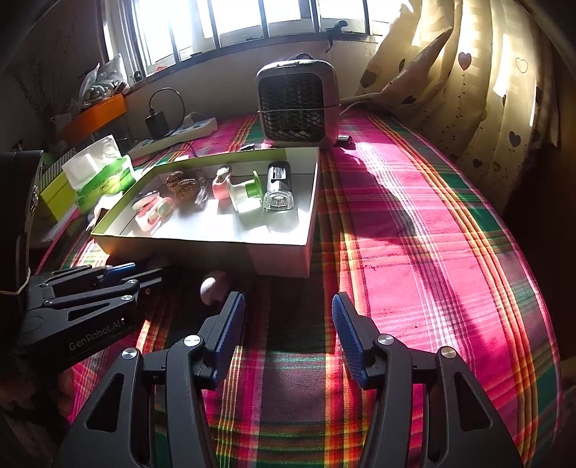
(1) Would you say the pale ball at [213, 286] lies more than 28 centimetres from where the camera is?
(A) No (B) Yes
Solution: (A) No
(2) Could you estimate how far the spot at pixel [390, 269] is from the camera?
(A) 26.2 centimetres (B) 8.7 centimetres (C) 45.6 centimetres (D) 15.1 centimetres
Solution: (D) 15.1 centimetres
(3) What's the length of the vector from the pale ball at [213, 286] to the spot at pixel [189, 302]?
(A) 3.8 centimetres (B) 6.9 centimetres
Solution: (A) 3.8 centimetres
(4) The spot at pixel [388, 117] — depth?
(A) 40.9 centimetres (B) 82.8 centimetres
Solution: (A) 40.9 centimetres
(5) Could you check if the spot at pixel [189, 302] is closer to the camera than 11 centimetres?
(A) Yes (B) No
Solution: (B) No
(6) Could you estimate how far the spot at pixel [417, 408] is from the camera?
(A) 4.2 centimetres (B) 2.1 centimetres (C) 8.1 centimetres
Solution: (C) 8.1 centimetres
